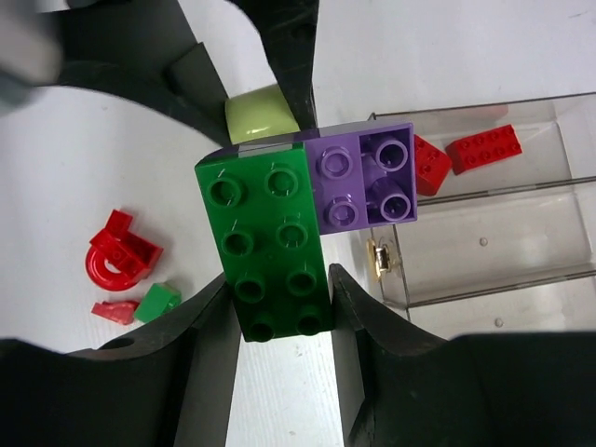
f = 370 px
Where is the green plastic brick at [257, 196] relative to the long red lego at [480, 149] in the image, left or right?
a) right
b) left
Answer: b
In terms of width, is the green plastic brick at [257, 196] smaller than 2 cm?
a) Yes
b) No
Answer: b
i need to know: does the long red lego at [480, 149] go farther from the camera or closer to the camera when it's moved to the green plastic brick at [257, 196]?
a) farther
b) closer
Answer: b
